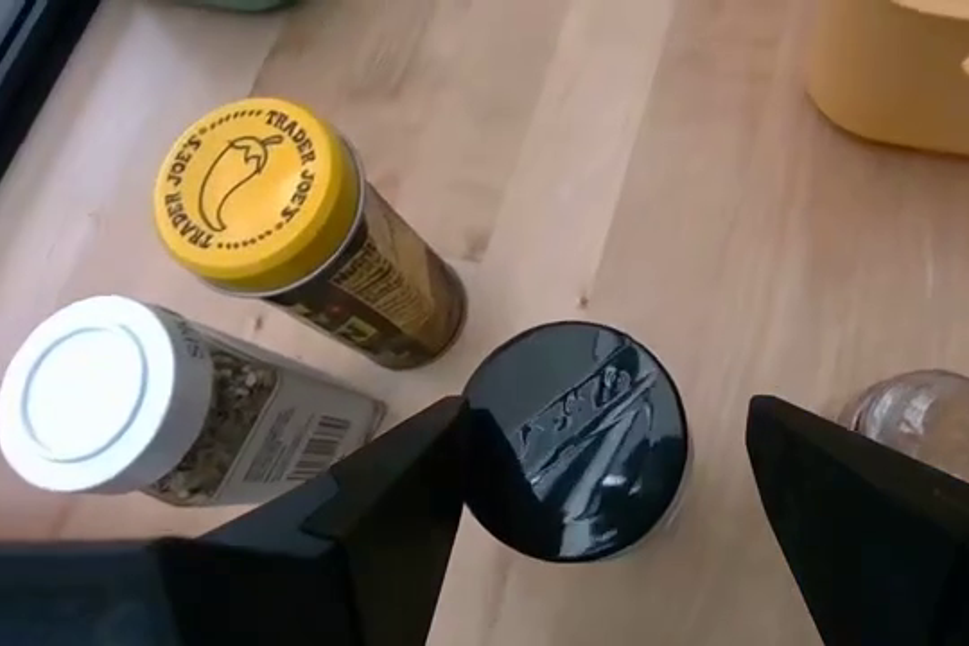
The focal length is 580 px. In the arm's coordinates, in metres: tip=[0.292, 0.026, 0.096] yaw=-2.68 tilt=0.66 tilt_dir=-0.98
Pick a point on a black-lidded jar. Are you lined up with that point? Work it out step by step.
Black-lidded jar: pixel (575, 440)
Spot straight below the gripper: (603, 430)
Gap right in the image ≈ -0.005 m
Gap up in the image ≈ -0.002 m
Image right, in the arm's axes = (cos(yaw), sin(yaw)) = (cos(-2.68), sin(-2.68)) = (-0.895, -0.445)
Image up, in the arm's axes = (-sin(yaw), cos(yaw)) = (0.445, -0.895)
Move = gap right × image right + gap up × image up = -0.005 × (-0.895, -0.445) + (-0.002) × (0.445, -0.895) = (0.004, 0.004) m
Target = tip + move = (0.292, 0.026) + (0.004, 0.004) = (0.296, 0.030) m
Distance to move = √(0.004² + 0.004²) = 0.006 m
Lined up (within 0.02 m)? 0.006 < 0.02, so yes
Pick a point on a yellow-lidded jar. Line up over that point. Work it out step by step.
Yellow-lidded jar: pixel (257, 194)
Spot straight below the gripper: (603, 430)
Gap right in the image ≈ -0.077 m
Gap up in the image ≈ 0.055 m
Image right, in the arm's axes = (cos(yaw), sin(yaw)) = (cos(-2.68), sin(-2.68)) = (-0.895, -0.445)
Image up, in the arm's axes = (-sin(yaw), cos(yaw)) = (0.445, -0.895)
Move = gap right × image right + gap up × image up = -0.077 × (-0.895, -0.445) + 0.055 × (0.445, -0.895) = (0.093, -0.015) m
Target = tip + move = (0.292, 0.026) + (0.093, -0.015) = (0.385, 0.011) m
Distance to move = √(0.093² + (-0.015)²) = 0.094 m
Already lined up (within 0.02 m)? 0.094 ≥ 0.02, so no
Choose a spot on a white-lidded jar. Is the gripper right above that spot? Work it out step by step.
White-lidded jar: pixel (94, 390)
Spot straight below the gripper: (603, 430)
Gap right in the image ≈ -0.111 m
Gap up in the image ≈ 0.011 m
Image right, in the arm's axes = (cos(yaw), sin(yaw)) = (cos(-2.68), sin(-2.68)) = (-0.895, -0.445)
Image up, in the arm's axes = (-sin(yaw), cos(yaw)) = (0.445, -0.895)
Move = gap right × image right + gap up × image up = -0.111 × (-0.895, -0.445) + 0.011 × (0.445, -0.895) = (0.104, 0.040) m
Target = tip + move = (0.292, 0.026) + (0.104, 0.040) = (0.396, 0.066) m
Distance to move = √(0.104² + 0.040²) = 0.111 m
Lined up (within 0.02 m)? 0.111 ≥ 0.02, so no
